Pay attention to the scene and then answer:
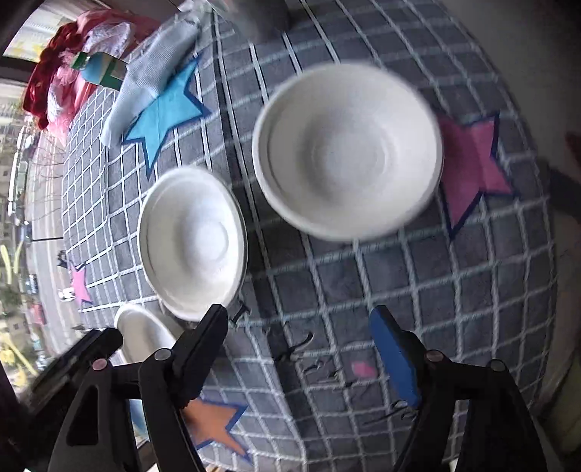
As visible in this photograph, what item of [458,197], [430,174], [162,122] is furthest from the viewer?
[162,122]

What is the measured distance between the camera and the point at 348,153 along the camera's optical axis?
18.5 cm

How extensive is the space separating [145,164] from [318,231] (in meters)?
0.249

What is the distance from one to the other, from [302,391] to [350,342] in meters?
0.080

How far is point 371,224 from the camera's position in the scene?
143 millimetres

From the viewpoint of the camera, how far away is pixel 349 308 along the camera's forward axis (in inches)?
7.52

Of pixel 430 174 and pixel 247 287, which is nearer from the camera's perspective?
pixel 430 174

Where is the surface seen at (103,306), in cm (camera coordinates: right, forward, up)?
(-33.3, 30.6, -12.0)

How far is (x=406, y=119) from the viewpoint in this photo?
13.8 cm

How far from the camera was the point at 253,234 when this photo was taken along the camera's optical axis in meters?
0.213

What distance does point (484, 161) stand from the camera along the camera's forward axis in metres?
0.147

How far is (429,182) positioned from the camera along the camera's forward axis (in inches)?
5.09

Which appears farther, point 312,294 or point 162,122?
point 162,122

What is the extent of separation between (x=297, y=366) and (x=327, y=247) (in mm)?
122

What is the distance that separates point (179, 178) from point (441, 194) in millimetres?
226

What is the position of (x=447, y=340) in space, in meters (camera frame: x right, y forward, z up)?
(0.144, 0.165, -0.094)

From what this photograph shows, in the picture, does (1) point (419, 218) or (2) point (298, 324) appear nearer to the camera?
(1) point (419, 218)

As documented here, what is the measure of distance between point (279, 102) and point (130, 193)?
0.237 m

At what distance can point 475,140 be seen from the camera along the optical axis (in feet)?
0.485

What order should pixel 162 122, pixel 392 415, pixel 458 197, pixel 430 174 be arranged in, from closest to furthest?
pixel 430 174
pixel 458 197
pixel 392 415
pixel 162 122

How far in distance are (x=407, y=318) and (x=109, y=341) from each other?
0.800ft

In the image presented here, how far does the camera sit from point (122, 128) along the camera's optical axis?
26.5 cm

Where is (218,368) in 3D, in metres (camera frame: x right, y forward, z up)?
(-0.085, 0.235, -0.154)
